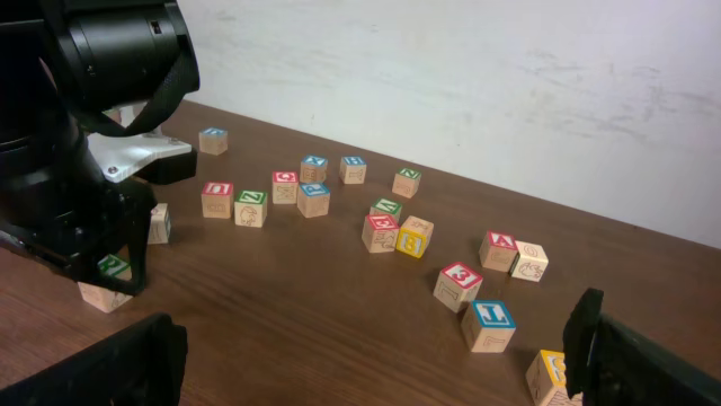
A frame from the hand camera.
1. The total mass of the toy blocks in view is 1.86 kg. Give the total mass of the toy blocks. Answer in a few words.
1.86 kg
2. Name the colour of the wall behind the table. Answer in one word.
White
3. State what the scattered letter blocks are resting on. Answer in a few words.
A brown wooden surface
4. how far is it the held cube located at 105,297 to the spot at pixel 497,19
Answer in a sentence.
The held cube located at 105,297 and the spot at pixel 497,19 are 56.1 cm apart.
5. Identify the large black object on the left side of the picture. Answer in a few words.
A robot gripper
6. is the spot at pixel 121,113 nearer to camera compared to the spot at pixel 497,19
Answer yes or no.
yes
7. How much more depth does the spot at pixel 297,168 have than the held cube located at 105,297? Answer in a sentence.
The difference in camera distance, the spot at pixel 297,168 minus the held cube located at 105,297, is 27.1 cm.
